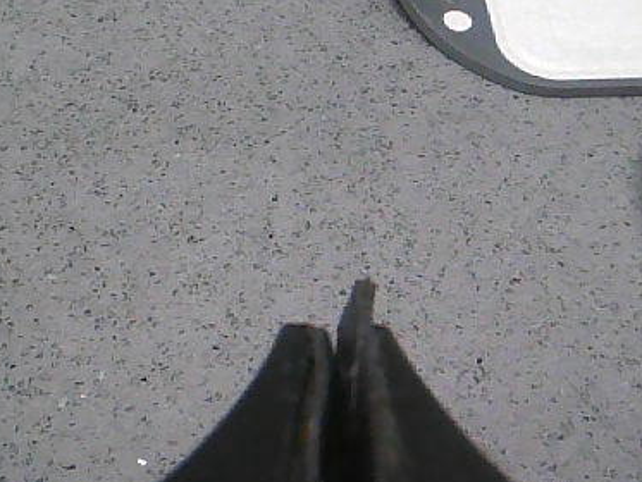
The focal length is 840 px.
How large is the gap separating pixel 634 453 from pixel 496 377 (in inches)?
2.19

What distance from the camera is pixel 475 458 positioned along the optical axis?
0.281 feet

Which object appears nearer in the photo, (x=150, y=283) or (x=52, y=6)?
(x=150, y=283)

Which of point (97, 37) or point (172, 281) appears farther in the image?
point (97, 37)

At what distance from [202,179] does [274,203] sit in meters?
0.035

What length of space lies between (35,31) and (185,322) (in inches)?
7.26

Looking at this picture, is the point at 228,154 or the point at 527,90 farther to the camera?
the point at 527,90

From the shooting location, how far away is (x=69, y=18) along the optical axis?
1.411 ft

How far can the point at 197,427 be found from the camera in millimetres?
316

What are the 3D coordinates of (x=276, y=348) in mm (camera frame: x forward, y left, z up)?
(115, 6, -14)

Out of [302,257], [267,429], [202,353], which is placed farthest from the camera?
[302,257]

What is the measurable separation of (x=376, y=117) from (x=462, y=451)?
12.82 inches

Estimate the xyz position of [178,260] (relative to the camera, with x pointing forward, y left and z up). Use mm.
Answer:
(353, 59, -8)

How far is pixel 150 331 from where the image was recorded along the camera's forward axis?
335mm

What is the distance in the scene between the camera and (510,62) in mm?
418

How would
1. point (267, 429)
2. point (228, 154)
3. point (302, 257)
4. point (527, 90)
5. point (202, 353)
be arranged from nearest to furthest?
point (267, 429) < point (202, 353) < point (302, 257) < point (228, 154) < point (527, 90)

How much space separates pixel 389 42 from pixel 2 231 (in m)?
0.208

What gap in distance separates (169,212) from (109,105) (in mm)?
70

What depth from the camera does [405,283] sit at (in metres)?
0.352

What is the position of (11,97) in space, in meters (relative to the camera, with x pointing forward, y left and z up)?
(0.399, 0.145, 0.068)

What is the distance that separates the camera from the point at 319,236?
36.3cm

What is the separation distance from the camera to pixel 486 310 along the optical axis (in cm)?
34.6

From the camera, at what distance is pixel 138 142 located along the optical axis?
0.387 m
